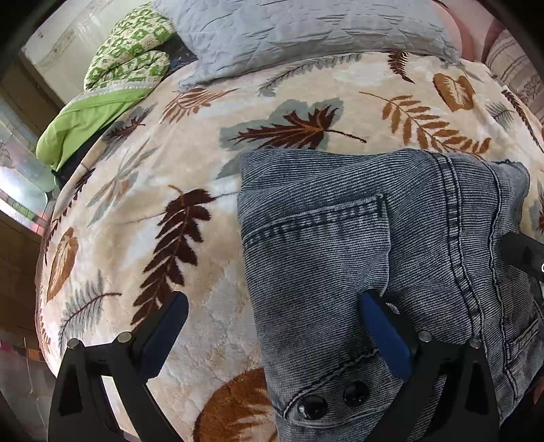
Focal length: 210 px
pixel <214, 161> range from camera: 8 in
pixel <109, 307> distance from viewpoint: 6 in
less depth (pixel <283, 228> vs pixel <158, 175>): pixel <283, 228>
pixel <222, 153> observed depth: 8 in
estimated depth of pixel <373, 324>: 3 in
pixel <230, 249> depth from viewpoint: 6 in
